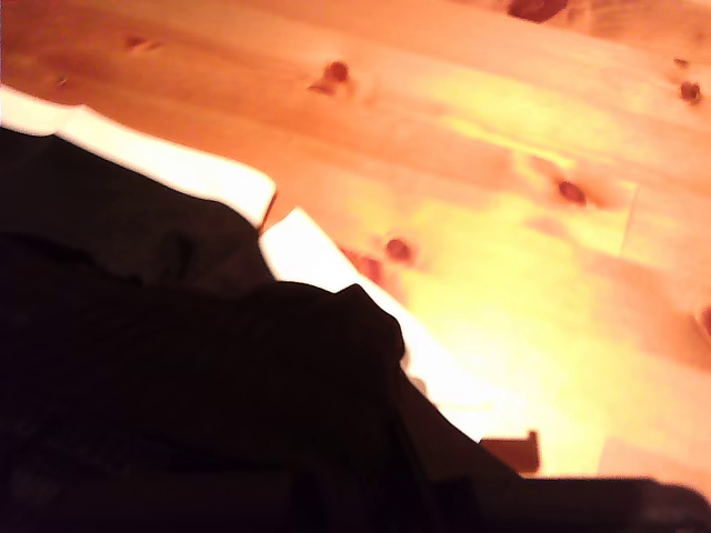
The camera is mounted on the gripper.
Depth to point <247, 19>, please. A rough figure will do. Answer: 0.36 m.
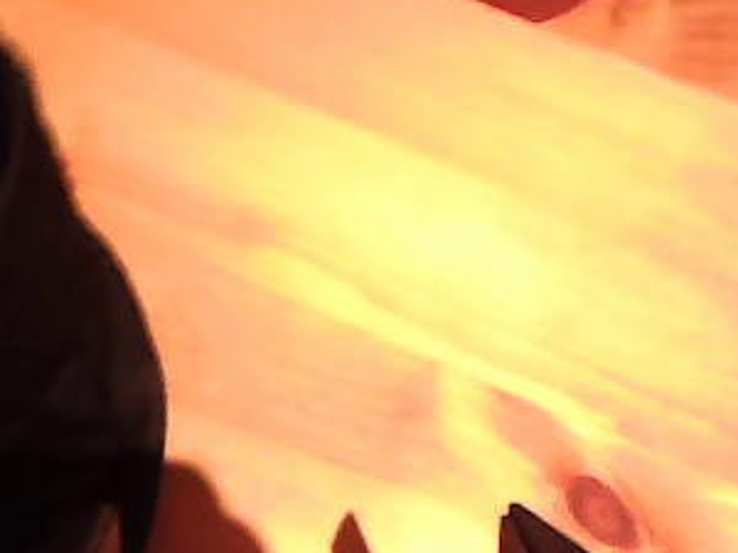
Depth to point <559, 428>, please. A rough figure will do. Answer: 0.25 m.
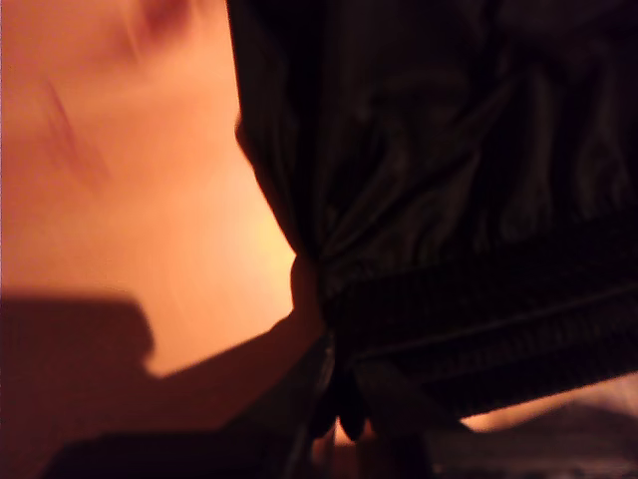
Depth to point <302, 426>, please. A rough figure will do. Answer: 0.08 m.
